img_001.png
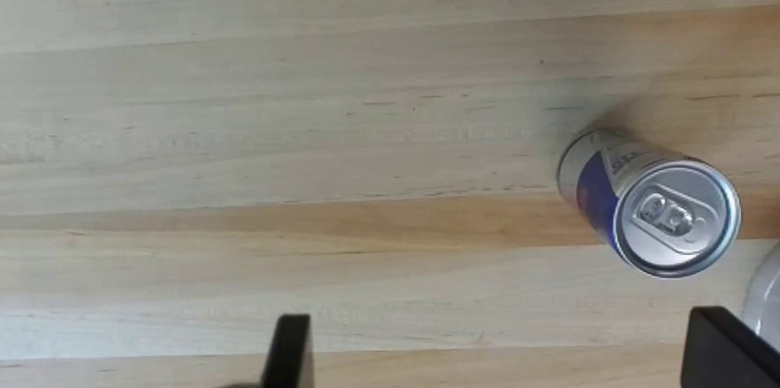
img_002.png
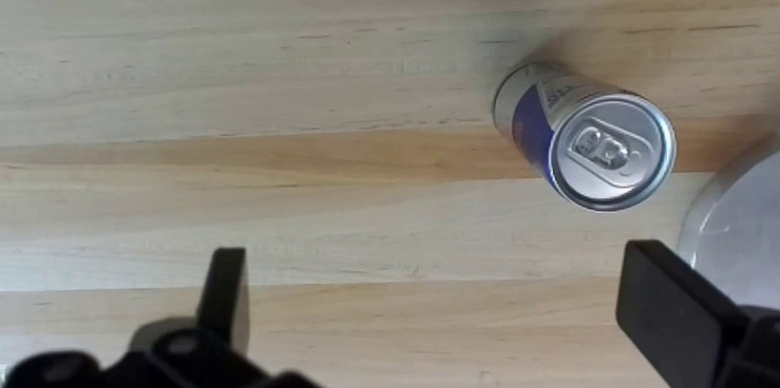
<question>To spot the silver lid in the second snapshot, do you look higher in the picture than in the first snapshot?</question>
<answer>Yes</answer>
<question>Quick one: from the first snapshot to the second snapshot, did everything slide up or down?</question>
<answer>Up</answer>
